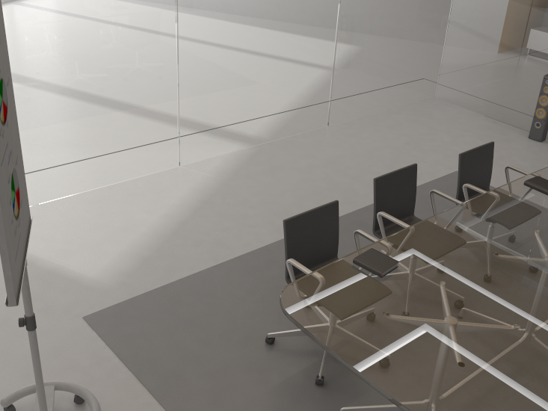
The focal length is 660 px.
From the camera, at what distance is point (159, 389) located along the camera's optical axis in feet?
11.7

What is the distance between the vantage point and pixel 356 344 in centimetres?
288

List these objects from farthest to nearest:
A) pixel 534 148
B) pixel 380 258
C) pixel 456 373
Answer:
pixel 534 148 → pixel 380 258 → pixel 456 373

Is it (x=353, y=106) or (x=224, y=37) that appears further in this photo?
(x=353, y=106)

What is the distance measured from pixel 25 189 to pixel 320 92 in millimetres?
4340

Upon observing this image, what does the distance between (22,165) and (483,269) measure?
232 centimetres

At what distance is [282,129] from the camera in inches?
264

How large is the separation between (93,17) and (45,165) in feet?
3.92

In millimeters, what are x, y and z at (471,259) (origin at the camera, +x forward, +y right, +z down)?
(3543, 1064, 292)

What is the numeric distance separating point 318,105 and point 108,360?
3940mm

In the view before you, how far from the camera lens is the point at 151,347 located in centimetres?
388

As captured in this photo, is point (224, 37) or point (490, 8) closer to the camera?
point (224, 37)

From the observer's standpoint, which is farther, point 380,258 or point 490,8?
point 490,8

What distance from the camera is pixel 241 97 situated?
6200 mm

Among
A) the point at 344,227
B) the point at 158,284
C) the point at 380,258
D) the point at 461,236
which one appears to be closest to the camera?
the point at 380,258

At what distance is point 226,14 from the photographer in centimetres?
572

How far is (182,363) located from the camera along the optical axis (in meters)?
3.77

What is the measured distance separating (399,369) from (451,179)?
3.66 metres

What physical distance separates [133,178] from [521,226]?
3298 millimetres

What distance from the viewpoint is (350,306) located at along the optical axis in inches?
123

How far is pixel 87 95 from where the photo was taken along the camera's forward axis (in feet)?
17.0

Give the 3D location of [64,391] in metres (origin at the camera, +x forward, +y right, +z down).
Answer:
(3.44, -1.07, 0.95)

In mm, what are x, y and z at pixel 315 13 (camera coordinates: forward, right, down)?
(6371, 404, -1854)
